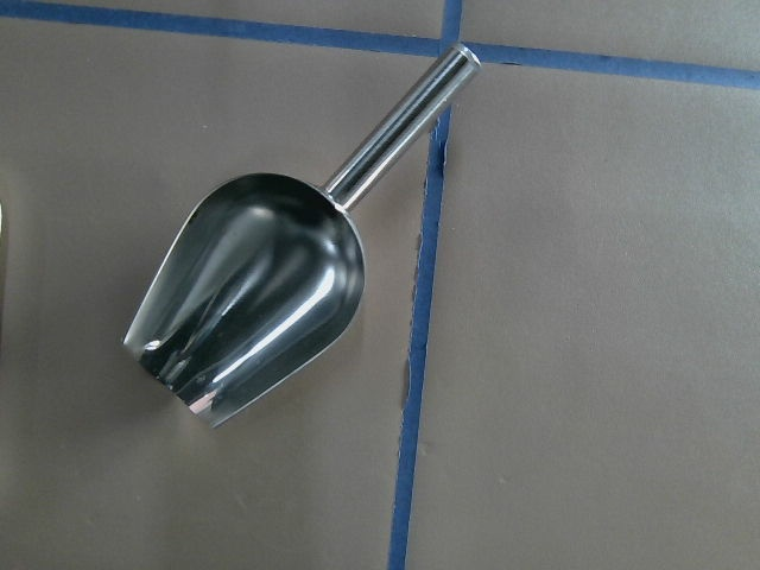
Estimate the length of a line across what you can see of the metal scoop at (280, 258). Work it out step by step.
True size ≈ 23.5 cm
Edges: (159, 380), (477, 61)
Size in pixels = √((477 - 159)² + (380 - 61)²) = 450 px
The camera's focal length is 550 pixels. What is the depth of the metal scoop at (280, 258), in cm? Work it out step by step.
Depth = focal length × true size / size in pixels = 550 × 23.5 / 450 = 28.7 cm
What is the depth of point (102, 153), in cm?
31.2
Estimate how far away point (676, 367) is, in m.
0.316
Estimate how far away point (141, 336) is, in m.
0.295
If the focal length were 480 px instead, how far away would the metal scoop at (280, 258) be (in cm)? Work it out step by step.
Depth = focal length × true size / size in pixels = 480 × 23.5 / 450 = 25.1 cm
